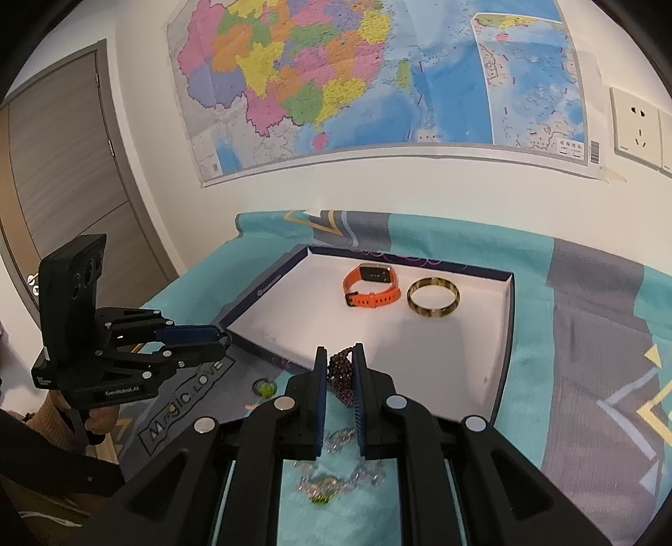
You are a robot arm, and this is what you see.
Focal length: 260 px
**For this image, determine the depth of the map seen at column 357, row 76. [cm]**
27.7 cm.

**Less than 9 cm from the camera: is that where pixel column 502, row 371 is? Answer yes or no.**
No.

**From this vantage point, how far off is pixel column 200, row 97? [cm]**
46.1 cm.

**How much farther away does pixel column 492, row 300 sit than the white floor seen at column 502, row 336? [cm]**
4.2 cm.

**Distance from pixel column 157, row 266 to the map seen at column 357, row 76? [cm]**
142.7 cm.

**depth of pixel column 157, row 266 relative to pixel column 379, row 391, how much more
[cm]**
112.6 cm.

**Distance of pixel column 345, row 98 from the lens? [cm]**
31.1 cm.

